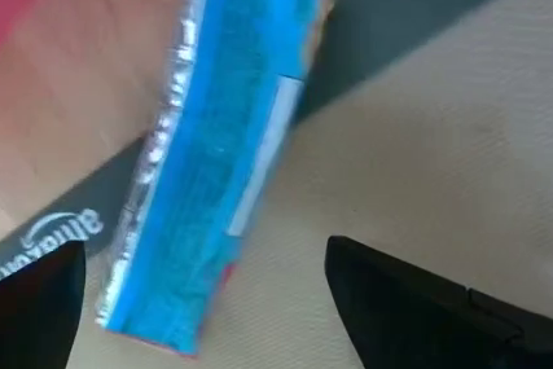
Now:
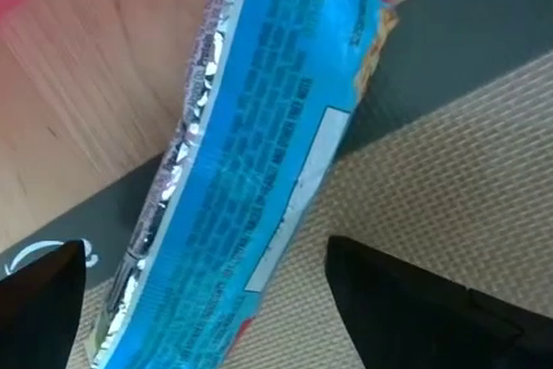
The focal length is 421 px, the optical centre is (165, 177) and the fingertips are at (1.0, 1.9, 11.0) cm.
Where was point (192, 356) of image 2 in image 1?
[185, 297]
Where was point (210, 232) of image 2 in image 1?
[192, 186]
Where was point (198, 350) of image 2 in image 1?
[190, 290]
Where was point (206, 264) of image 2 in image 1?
[191, 214]
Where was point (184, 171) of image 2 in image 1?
[168, 138]
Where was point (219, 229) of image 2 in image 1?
[199, 184]
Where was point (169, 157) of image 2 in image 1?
[156, 127]
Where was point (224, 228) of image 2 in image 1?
[203, 182]
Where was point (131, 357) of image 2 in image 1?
[134, 303]
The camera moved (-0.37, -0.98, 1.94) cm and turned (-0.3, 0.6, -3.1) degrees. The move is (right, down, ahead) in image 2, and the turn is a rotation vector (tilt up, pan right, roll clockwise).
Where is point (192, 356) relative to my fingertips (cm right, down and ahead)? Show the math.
Match in image 1: (185, 297)
Lens distortion: small
Corrected for the turn = (185, 297) rotated by (0.3, -0.6, 3.1) degrees = (174, 295)
Disparity in y = 295 - 356 = -61 px
Pixels from centre = 295 - 177 = 118 px
Depth = (focal length · move down - pixels from centre · move ahead) / disparity = (421 · (-0.98) - 118 · 1.94) / (-61) = (-412.58 - 228.92) / (-61) = -641.5 / (-61) = 10.5 cm
Right of the camera = (x - centre x) · depth / focal length = (192 - 165) · 10.5 / 421 = 0.7 cm
Down from the camera = (y - centre y) · depth / focal length = (356 - 177) · 10.5 / 421 = 4.5 cm
Offset = (right, down, depth) - fingertips = (0.7, 4.5, 10.5) - (1.0, 1.9, 11.0) = (-0.3, 2.6, -0.5) cm
Would closing now pinch that exact spot? no
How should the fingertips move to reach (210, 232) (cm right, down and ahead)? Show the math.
Match in image 1: (192, 186)
Lens distortion: small
Corrected for the turn = (192, 186) rotated by (0.3, -0.6, 3.1) degrees = (187, 185)
Disparity in y = 185 - 232 = -47 px
Pixels from centre = 185 - 177 = 8 px
Depth = (focal length · move down - pixels from centre · move ahead) / disparity = (421 · (-0.98) - 8 · 1.94) / (-47) = (-412.58 - 15.52) / (-47) = -428.1 / (-47) = 9.1 cm
Right of the camera = (x - centre x) · depth / focal length = (210 - 165) · 9.1 / 421 = 1.0 cm
Down from the camera = (y - centre y) · depth / focal length = (232 - 177) · 9.1 / 421 = 1.2 cm
Offset = (right, down, depth) - fingertips = (1.0, 1.2, 9.1) - (1.0, 1.9, 11.0) = (0.0, -0.7, -1.9) cm
Would closing now pinch that exact spot? maybe
